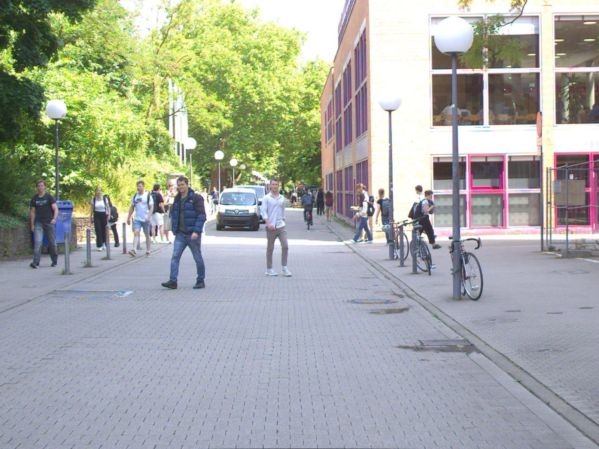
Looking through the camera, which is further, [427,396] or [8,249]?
[8,249]

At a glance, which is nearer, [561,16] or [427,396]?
[427,396]

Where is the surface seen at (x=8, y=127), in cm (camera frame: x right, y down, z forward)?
(-691, -230, 3050)

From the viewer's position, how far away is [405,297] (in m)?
19.4

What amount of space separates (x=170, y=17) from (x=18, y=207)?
49309 mm

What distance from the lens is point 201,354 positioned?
12.5 metres

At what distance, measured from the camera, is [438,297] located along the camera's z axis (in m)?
18.8

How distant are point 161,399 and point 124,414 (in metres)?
0.66

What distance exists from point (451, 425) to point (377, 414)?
0.66 metres

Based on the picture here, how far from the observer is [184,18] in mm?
78374

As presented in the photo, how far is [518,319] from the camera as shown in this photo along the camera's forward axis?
50.0 ft

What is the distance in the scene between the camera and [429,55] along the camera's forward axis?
4276 cm

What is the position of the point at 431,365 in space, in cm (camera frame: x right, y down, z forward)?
(120, 128, 1169)

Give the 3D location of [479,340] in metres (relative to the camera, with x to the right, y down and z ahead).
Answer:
(1.89, 1.21, 13.50)

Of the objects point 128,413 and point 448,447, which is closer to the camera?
point 448,447

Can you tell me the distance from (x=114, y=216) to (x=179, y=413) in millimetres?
26633

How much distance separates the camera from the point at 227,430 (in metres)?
8.34

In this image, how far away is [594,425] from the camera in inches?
333

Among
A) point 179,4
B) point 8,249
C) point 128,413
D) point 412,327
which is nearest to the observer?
point 128,413

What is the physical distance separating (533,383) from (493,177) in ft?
109

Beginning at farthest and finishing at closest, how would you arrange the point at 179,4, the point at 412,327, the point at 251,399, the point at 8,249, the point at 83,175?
1. the point at 179,4
2. the point at 83,175
3. the point at 8,249
4. the point at 412,327
5. the point at 251,399

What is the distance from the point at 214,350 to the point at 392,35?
31.3 meters

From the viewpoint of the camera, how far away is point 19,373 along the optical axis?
36.2 feet
